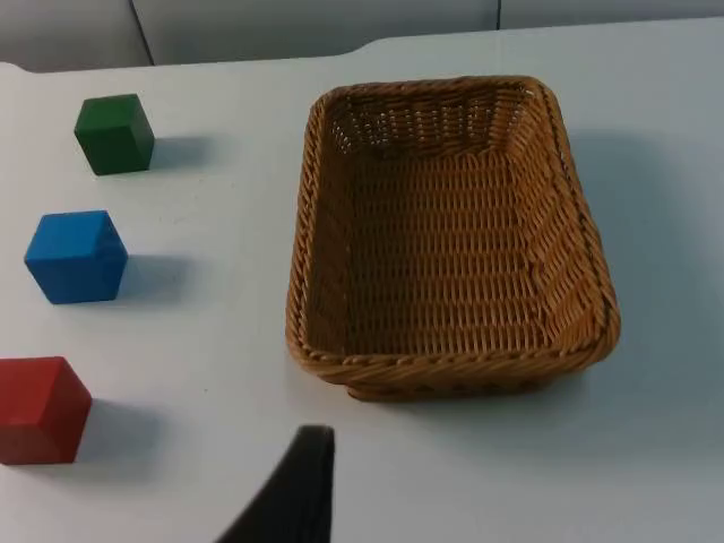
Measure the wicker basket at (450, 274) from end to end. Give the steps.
Actual size ≈ 20.0 cm
Edges: (294, 247), (595, 228)
Size in the image = √((595 − 294)² + (247 − 228)²) = 302 px
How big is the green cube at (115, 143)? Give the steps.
Actual size ≈ 6.9 cm
Edges: (109, 96), (119, 172)
Size in the image = √((119 − 109)² + (172 − 96)²) = 77 px
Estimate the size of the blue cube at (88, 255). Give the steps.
Actual size ≈ 7.6 cm
Edges: (25, 261), (126, 253)
Size in the image = √((126 − 25)² + (261 − 253)²) = 101 px
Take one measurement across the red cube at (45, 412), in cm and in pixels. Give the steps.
Actual size ≈ 6.7 cm
Edges: (45, 358), (45, 463)
Size in the image = 463 − 358 = 105 px
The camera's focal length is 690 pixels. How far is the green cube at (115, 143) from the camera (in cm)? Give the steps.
Distance = focal length × actual size ÷ size in the image = 690 × 6.9 ÷ 77 = 61.8 cm
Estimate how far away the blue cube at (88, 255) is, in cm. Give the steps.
Distance = focal length × actual size ÷ size in the image = 690 × 7.6 ÷ 101 = 51.9 cm
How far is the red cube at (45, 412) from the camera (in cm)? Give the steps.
Distance = focal length × actual size ÷ size in the image = 690 × 6.7 ÷ 105 = 44.0 cm
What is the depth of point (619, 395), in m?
0.446
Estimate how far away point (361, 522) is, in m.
0.405
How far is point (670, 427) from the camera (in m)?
0.428
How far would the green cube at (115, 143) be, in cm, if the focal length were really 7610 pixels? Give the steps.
Distance = focal length × actual size ÷ size in the image = 7610 × 6.9 ÷ 77 = 681.9 cm
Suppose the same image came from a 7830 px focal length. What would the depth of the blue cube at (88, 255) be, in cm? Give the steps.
Distance = focal length × actual size ÷ size in the image = 7830 × 7.6 ÷ 101 = 589.2 cm
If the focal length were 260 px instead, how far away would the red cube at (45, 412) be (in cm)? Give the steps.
Distance = focal length × actual size ÷ size in the image = 260 × 6.7 ÷ 105 = 16.6 cm
